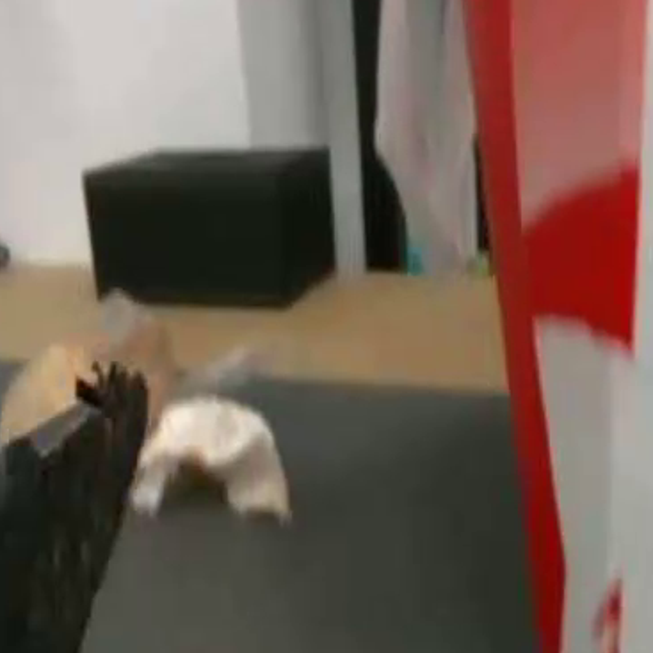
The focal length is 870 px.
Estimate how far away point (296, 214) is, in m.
0.789
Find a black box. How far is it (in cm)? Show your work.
Position in the image: (196, 228)
Edges: (90, 231), (332, 226)
Apparent size = sqrt((332 - 90)^2 + (231 - 226)^2) = 242 px
Real size: about 22.6 cm
Depth = focal length * real size / apparent size = 870 * 22.6 / 242 = 81.2 cm
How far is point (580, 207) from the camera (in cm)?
20.3
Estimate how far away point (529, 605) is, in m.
0.391
